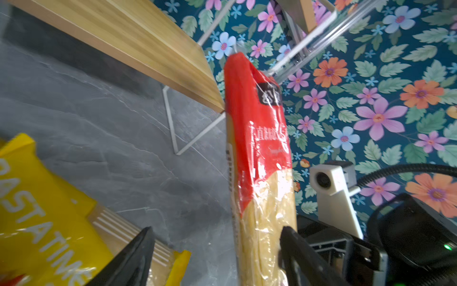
Q1. If the gripper pushed the red-ended packet at pixel (x=262, y=196) sideways away from itself, which way would the red-ended packet at pixel (x=262, y=196) slide, left or right, from the camera's view?
A1. right

Q2. Would a person facing the camera see the red-ended packet at pixel (x=262, y=196) to the right of the yellow packet at pixel (x=53, y=248)?
A2. no

Q3. If you slide a sheet of paper down over the printed photo from its top edge, which of the red-ended packet at pixel (x=262, y=196) or the yellow packet at pixel (x=53, y=248) gets hidden first?
A3. the red-ended packet

